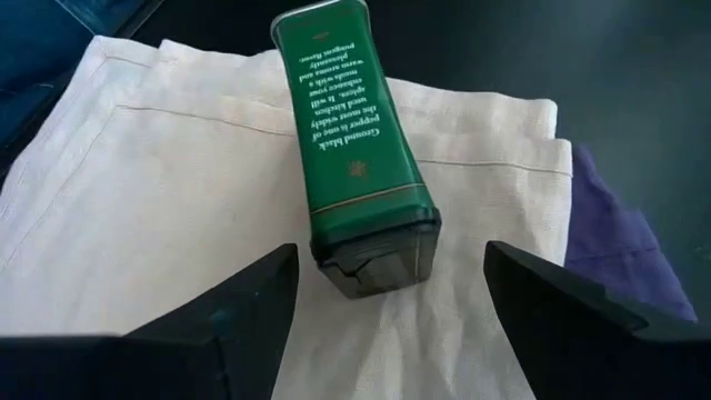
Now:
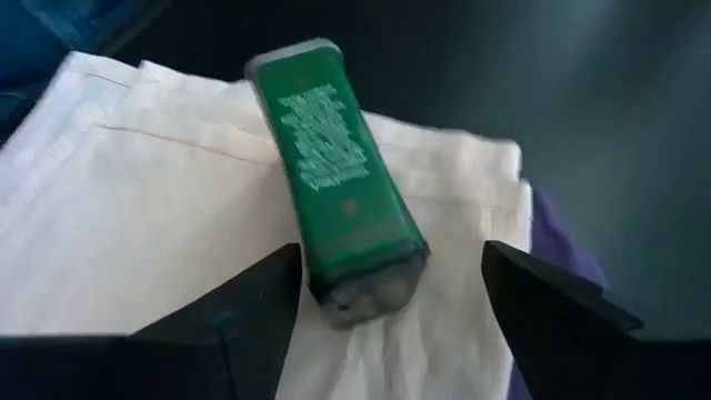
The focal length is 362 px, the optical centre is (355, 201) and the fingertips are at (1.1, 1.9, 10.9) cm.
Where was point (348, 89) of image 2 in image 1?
[369, 44]
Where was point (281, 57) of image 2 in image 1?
[304, 10]
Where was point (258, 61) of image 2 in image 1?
[280, 17]
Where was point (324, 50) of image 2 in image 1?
[349, 3]
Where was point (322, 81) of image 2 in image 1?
[342, 38]
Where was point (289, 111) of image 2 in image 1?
[308, 70]
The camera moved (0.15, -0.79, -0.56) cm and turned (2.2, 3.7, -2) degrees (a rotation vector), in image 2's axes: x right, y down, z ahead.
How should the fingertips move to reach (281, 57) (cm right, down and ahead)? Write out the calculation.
Match in image 1: (304, 10)
Lens distortion: small
Corrected for the turn = (304, 10) rotated by (-2.2, -3.7, 2) degrees = (288, 23)
Parallax in y = 23 - 57 = -34 px
Pixels from centre = 23 - 201 = -178 px
Depth = (focal length · move down - pixels from centre · move ahead) / parallax = (362 · (-0.79) - (-178) · (-0.56)) / (-34) = (-285.98 - 99.68) / (-34) = -385.66 / (-34) = 11.3 cm
Right of the camera = (x - centre x) · depth / focal length = (281 - 355) · 11.3 / 362 = -2.3 cm
Down from the camera = (y - centre y) · depth / focal length = (57 - 201) · 11.3 / 362 = -4.5 cm
From the fingertips = (right, down, depth) - fingertips = (-2.3, -4.5, 11.3) - (1.1, 1.9, 10.9) = (-3.4, -6.4, 0.4) cm
If I closed now, would that point be between the fingertips? no
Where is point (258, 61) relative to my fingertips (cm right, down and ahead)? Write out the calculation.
Match in image 1: (280, 17)
Lens distortion: small
Corrected for the turn = (280, 17) rotated by (-2.2, -3.7, 2) degrees = (263, 29)
Parallax in y = 29 - 61 = -32 px
Pixels from centre = 29 - 201 = -172 px
Depth = (focal length · move down - pixels from centre · move ahead) / parallax = (362 · (-0.79) - (-172) · (-0.56)) / (-32) = (-285.98 - 96.32) / (-32) = -382.3 / (-32) = 11.9 cm
Right of the camera = (x - centre x) · depth / focal length = (258 - 355) · 11.9 / 362 = -3.2 cm
Down from the camera = (y - centre y) · depth / focal length = (61 - 201) · 11.9 / 362 = -4.6 cm
From the fingertips = (right, down, depth) - fingertips = (-3.2, -4.6, 11.9) - (1.1, 1.9, 10.9) = (-4.3, -6.5, 1.0) cm
If I closed now, would that point be between the fingertips? no
